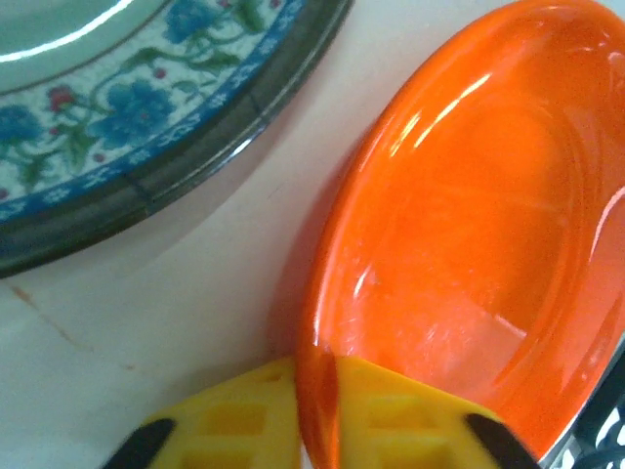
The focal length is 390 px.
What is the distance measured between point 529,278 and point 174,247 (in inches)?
4.87

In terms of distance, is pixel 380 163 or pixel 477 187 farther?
pixel 477 187

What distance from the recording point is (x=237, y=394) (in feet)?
0.24

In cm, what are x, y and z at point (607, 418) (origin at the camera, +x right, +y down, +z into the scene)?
(17.3, 10.8, 22.3)

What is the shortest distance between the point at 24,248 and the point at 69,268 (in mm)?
16

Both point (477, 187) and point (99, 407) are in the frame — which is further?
point (477, 187)

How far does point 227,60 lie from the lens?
0.06 meters

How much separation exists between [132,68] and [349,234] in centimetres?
5.3

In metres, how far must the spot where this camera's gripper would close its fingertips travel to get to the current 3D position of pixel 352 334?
0.01

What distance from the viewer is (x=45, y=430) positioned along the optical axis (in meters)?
0.07

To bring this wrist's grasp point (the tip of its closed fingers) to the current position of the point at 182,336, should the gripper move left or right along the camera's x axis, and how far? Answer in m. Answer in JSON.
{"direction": "left", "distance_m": 0.028}

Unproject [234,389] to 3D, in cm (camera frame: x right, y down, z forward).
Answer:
(-1.5, 3.0, 7.5)

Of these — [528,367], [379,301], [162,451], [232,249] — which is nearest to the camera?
[162,451]

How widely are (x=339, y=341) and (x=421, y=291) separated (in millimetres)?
30

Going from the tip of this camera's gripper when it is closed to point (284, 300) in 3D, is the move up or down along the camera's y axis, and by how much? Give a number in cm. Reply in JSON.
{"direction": "up", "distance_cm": 2.0}

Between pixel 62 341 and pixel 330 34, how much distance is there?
0.229ft

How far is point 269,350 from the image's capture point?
90 mm

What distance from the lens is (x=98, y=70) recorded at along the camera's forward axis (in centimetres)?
5.5

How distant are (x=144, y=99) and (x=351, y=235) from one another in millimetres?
51

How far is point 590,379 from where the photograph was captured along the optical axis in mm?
156

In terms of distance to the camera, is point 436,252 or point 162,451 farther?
point 436,252

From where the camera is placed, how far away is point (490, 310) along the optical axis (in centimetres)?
13.0

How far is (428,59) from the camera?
0.295 feet

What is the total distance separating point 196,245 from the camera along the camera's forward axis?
2.94 inches

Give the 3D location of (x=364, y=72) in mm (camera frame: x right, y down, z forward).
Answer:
(11, -36, 85)

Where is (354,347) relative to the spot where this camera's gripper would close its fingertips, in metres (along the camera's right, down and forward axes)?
(0.009, -0.006, 0.005)

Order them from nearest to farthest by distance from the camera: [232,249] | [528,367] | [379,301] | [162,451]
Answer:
[162,451] → [232,249] → [379,301] → [528,367]
